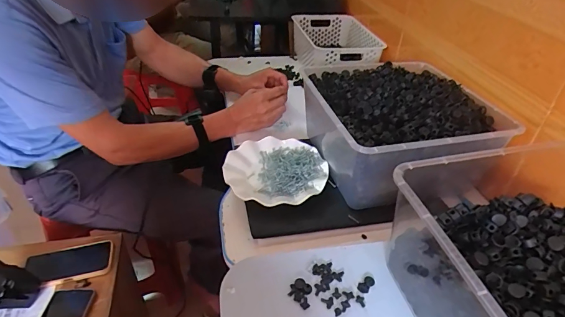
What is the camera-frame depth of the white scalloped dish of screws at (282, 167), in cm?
65.3
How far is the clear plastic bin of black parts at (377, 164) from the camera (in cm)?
68.0
